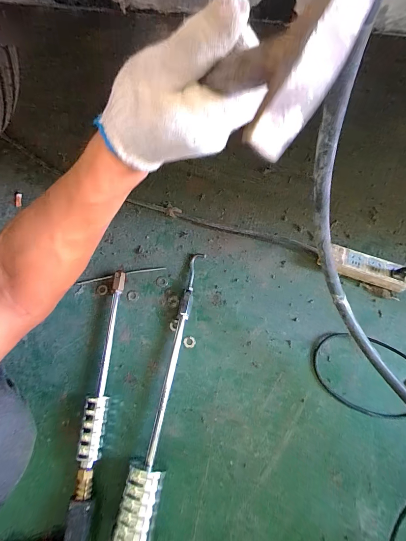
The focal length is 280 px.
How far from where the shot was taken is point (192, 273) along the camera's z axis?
0.613 m

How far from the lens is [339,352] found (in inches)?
22.17

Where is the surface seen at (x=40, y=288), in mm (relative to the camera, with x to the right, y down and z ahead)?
(-171, 19, 295)

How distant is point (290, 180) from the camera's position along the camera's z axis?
70.8 cm

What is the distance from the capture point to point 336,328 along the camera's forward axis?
0.577 m

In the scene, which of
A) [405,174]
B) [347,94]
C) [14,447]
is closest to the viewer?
[347,94]

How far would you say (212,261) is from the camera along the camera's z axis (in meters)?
0.638

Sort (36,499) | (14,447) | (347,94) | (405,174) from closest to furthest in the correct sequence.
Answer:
(347,94) < (14,447) < (36,499) < (405,174)

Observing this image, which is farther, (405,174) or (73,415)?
(405,174)

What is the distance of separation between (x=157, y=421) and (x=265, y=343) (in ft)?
0.843

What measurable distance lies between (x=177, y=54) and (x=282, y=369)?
0.535 metres

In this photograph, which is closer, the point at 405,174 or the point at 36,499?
the point at 36,499

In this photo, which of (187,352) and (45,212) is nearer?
(45,212)

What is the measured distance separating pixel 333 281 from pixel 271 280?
0.206 m

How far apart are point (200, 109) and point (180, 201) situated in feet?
1.651

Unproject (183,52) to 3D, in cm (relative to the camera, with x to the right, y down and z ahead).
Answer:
(-1.2, -13.6, 17.4)

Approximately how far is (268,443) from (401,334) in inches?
13.71

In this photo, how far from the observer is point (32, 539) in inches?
16.23

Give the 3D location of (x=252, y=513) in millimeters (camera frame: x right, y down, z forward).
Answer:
(91, 444, 511)

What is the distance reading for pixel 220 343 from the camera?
57.6cm

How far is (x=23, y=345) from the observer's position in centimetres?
56.6

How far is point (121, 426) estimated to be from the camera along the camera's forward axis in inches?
19.78

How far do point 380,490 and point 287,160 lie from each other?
711mm
